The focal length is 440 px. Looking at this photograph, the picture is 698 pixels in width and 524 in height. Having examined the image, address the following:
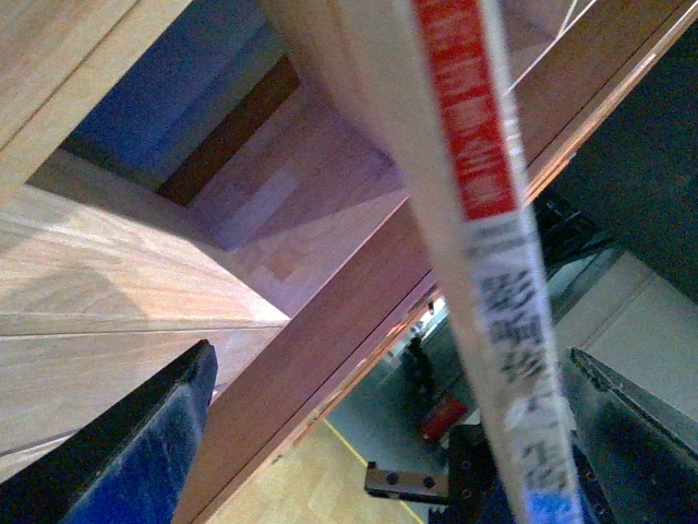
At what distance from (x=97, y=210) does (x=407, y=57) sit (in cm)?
45.6

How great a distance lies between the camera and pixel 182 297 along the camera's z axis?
430 millimetres

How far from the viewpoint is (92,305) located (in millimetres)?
296

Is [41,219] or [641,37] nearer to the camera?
[41,219]

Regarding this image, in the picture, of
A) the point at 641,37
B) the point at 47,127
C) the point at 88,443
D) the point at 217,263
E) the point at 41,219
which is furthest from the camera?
the point at 641,37

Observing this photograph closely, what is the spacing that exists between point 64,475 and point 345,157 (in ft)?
2.335

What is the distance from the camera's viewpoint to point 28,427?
1.106 ft

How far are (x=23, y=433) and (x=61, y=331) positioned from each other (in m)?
0.131

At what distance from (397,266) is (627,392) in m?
0.738

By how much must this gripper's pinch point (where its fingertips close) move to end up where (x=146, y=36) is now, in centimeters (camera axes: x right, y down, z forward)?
(-9.0, -11.4, 7.1)

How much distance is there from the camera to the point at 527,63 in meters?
0.667

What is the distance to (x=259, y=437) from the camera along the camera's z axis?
851 millimetres

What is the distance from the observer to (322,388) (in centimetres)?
83.4

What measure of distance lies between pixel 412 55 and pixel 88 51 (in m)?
0.148

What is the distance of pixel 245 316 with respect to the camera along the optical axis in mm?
550

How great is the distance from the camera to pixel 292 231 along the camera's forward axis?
2.424ft

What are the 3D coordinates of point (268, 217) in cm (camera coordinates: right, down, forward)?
(-13.7, -8.6, 74.9)

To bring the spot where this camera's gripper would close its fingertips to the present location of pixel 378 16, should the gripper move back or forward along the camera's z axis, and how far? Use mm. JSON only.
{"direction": "back", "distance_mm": 32}

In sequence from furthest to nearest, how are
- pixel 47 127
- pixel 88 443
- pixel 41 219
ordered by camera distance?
pixel 41 219 → pixel 47 127 → pixel 88 443

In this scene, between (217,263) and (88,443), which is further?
(217,263)

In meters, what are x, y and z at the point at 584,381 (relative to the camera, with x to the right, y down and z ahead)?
(0.050, 0.024, 0.092)

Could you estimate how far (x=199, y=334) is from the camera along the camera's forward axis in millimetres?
452

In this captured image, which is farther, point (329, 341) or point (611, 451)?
point (329, 341)

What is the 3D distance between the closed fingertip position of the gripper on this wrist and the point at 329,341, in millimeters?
746

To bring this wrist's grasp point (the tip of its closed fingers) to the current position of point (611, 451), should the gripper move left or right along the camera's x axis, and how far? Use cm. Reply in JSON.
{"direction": "right", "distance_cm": 4.3}

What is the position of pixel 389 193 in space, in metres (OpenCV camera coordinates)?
(0.068, -0.123, 0.720)

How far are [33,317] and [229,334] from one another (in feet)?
0.959
